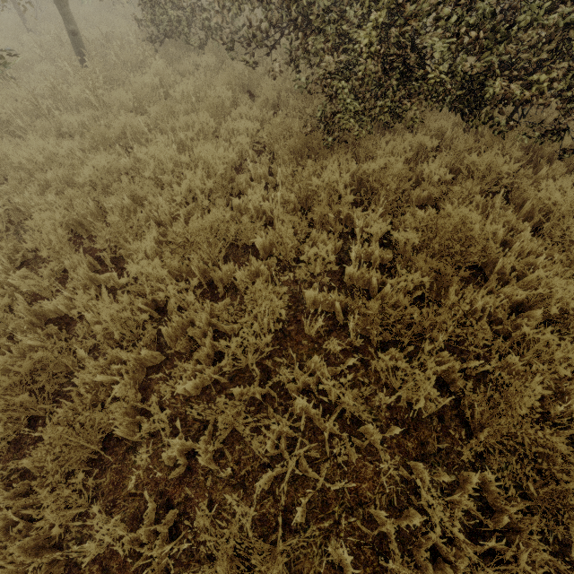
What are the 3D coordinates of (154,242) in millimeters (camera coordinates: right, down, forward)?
(-1696, -569, 3680)

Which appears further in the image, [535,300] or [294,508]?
[535,300]

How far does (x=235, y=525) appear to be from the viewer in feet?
6.90

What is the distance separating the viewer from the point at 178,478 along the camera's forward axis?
7.78 feet

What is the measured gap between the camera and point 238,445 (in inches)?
98.4

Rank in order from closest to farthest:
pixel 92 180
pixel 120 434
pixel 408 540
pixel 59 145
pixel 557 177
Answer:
pixel 408 540 < pixel 120 434 < pixel 557 177 < pixel 92 180 < pixel 59 145

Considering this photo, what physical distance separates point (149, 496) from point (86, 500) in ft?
1.54

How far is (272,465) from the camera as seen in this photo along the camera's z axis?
2406mm

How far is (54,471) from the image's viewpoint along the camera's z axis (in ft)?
7.46

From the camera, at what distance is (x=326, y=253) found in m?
3.38

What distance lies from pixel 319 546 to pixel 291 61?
637 cm

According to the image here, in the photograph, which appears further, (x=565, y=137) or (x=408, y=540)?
(x=565, y=137)

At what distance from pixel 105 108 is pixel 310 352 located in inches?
252

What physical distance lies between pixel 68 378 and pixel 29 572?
149cm

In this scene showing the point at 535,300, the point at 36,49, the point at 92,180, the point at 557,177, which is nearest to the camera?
the point at 535,300

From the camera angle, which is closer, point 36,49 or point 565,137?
point 565,137

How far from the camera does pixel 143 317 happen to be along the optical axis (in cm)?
287

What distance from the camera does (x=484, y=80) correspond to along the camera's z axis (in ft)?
12.7

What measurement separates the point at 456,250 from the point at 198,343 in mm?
2978

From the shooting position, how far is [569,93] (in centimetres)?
328

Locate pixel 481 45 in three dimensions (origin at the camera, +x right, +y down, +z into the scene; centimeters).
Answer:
(183, -228, 270)

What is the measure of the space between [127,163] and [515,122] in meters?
5.63

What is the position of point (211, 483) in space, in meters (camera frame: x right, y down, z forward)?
(-0.62, 1.61, 2.34)
